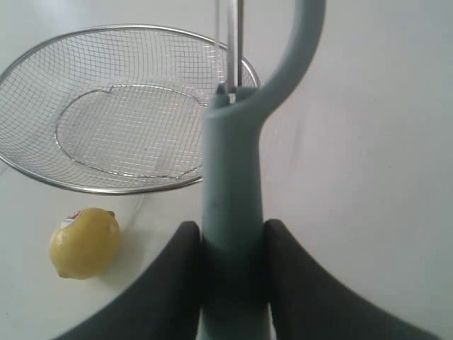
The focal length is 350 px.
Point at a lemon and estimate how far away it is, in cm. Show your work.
Position in the image: (85, 241)
Opposite edges: (84, 209), (84, 278)
Span in pixels = 278 − 209 = 69 px
Actual span ≈ 6.1 cm
Distance = focal length × actual span / span in pixels = 350 × 6.1 / 69 = 30.9 cm
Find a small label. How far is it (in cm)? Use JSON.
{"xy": [73, 217], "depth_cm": 31.5}
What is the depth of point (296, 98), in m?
0.42
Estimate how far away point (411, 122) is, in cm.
38.5
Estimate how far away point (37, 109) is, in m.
0.45
